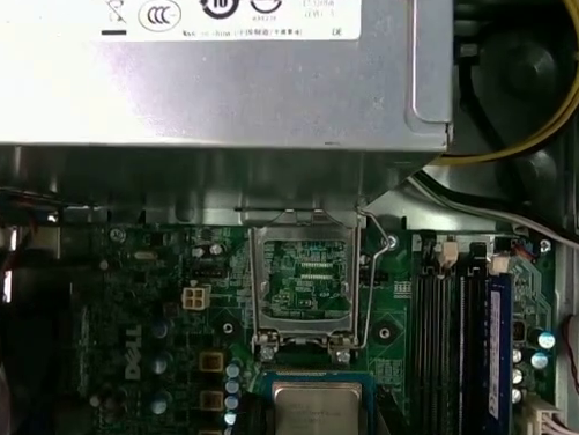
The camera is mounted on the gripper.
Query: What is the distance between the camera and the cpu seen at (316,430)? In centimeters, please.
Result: ~14.9 centimeters.
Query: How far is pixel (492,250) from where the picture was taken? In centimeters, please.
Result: ~21.5 centimeters.
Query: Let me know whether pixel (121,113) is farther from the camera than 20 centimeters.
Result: No.
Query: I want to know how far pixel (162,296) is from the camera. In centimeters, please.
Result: ~22.2 centimeters.
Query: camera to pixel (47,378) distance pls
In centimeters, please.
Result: ~17.0 centimeters.
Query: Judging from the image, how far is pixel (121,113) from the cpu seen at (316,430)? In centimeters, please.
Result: ~11.8 centimeters.
